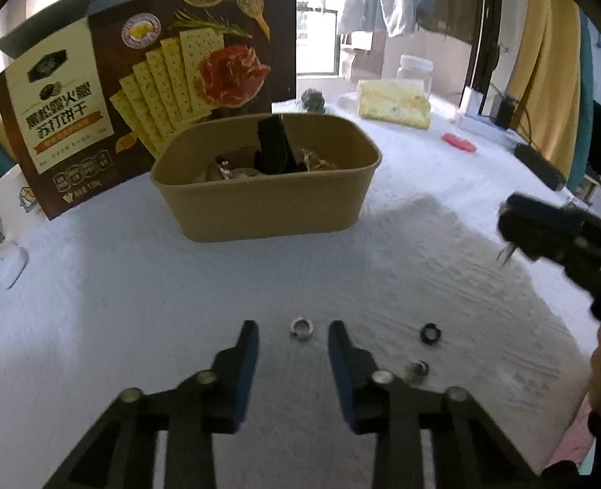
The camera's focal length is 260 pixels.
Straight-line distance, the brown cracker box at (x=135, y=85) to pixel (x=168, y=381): 27.2 centimeters.
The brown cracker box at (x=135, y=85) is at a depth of 18.9 centimeters.
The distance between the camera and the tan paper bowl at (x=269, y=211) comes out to 16.8 centimeters.
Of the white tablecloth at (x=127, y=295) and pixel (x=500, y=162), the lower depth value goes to the white tablecloth at (x=127, y=295).
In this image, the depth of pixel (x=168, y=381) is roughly 11.3 centimeters.
